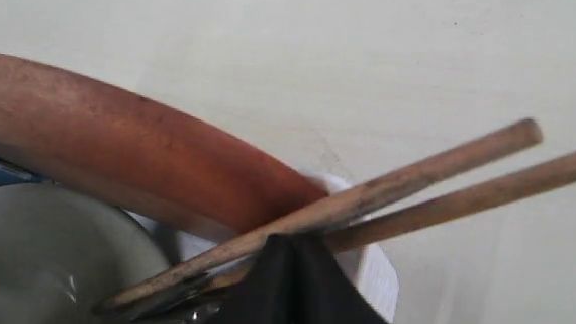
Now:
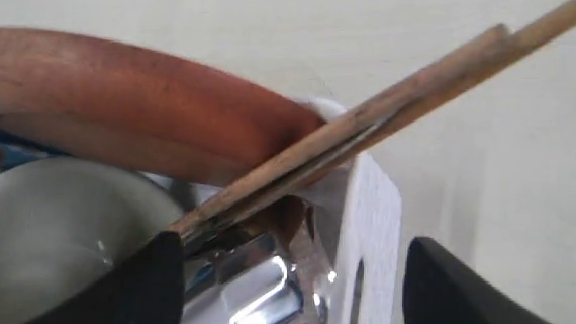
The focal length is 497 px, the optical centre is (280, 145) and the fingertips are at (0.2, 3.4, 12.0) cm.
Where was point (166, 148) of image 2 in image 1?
[156, 201]
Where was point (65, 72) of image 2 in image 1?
[60, 111]
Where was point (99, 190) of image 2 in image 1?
[80, 225]
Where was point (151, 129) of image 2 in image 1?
[145, 184]
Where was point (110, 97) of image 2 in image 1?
[106, 146]
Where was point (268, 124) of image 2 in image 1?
[266, 191]
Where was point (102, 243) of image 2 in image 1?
[73, 279]
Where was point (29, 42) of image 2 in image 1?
[27, 73]
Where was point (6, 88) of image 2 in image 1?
out of view
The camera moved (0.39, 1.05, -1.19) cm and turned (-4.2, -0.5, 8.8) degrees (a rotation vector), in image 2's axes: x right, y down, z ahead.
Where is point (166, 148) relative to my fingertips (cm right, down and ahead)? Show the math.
Same point in image 1: (156, 201)
Lens distortion: small
With the camera's turn undone = (156, 201) rotated by (4.2, 0.5, -8.8) degrees = (169, 182)
Parallax in y = 182 − 148 = 34 px
Pixels from centre = 182 − 145 = 37 px
Depth = (focal length × move down − pixels from centre × move ahead) ÷ parallax = (497 × 1.05 − 37 × (-1.19)) ÷ 34 = (521.85 − (-44.03)) ÷ 34 = 565.88 ÷ 34 = 16.6 cm
Right of the camera = (x − centre x) × depth ÷ focal length = (166 − 280) × 16.6 ÷ 497 = -3.8 cm
Down from the camera = (y − centre y) × depth ÷ focal length = (148 − 145) × 16.6 ÷ 497 = 0.1 cm
From the fingertips = (right, down, depth) − fingertips = (-3.8, 0.1, 16.6) − (0.2, 3.4, 12.0) = (-4.0, -3.3, 4.6) cm
If I closed now, would that point be between the fingertips? no
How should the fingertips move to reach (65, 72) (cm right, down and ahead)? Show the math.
Same point in image 1: (60, 111)
Lens distortion: small
With the camera's turn undone = (60, 111) rotated by (4.2, 0.5, -8.8) degrees = (59, 108)
Parallax in y = 108 − 72 = 36 px
Pixels from centre = 108 − 145 = -37 px
Depth = (focal length × move down − pixels from centre × move ahead) ÷ parallax = (497 × 1.05 − (-37) × (-1.19)) ÷ 36 = (521.85 − 44.03) ÷ 36 = 477.82 ÷ 36 = 13.3 cm
Right of the camera = (x − centre x) × depth ÷ focal length = (65 − 280) × 13.3 ÷ 497 = -5.8 cm
Down from the camera = (y − centre y) × depth ÷ focal length = (72 − 145) × 13.3 ÷ 497 = -2.0 cm
From the fingertips = (right, down, depth) − fingertips = (-5.8, -2.0, 13.3) − (0.2, 3.4, 12.0) = (-6.0, -5.4, 1.3) cm
If I closed now, would that point be between the fingertips? no
